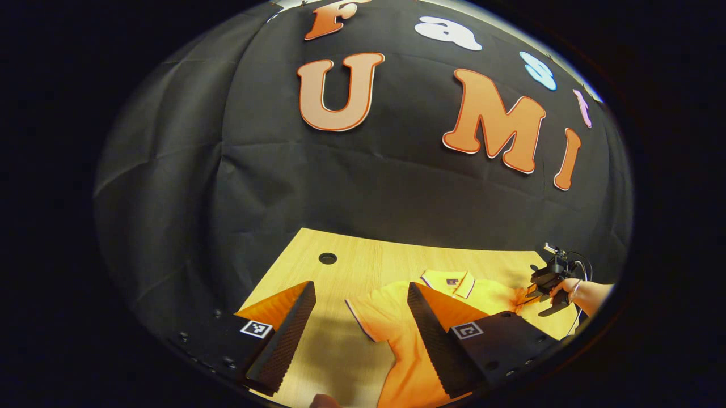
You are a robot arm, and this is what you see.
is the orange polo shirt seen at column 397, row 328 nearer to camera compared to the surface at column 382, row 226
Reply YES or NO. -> YES
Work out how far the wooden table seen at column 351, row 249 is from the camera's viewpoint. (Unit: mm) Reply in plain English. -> Along the camera's viewing axis, the wooden table seen at column 351, row 249 is 591 mm out.
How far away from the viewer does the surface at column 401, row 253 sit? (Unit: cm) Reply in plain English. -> The distance from the camera to the surface at column 401, row 253 is 59.7 cm.
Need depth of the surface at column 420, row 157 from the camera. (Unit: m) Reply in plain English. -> From the lens, the surface at column 420, row 157 is about 0.499 m away.
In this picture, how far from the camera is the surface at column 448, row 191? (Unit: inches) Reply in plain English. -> The surface at column 448, row 191 appears at a camera distance of 20.9 in.
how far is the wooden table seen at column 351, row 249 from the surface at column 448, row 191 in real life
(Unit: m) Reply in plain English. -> The distance of the surface at column 448, row 191 from the wooden table seen at column 351, row 249 is about 0.385 m.
